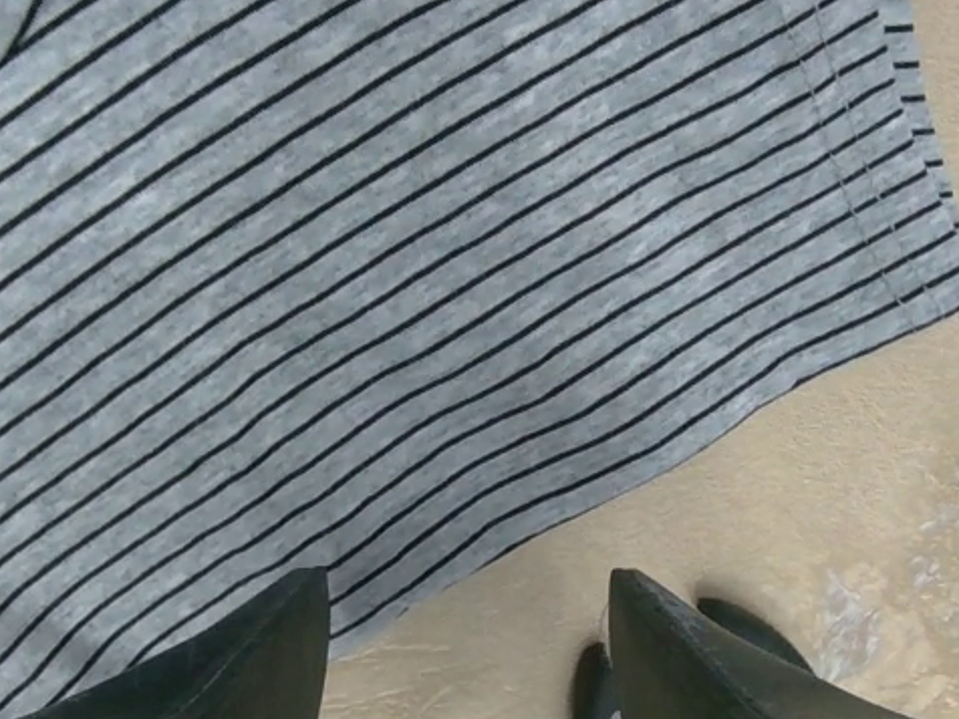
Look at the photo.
how far is the grey striped underwear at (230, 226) off the gripper centerline, left or right, in inches? -> 1.5in to the left.
How far off is the grey striped underwear from whoever took this picture, in inches? -> 5.7in.
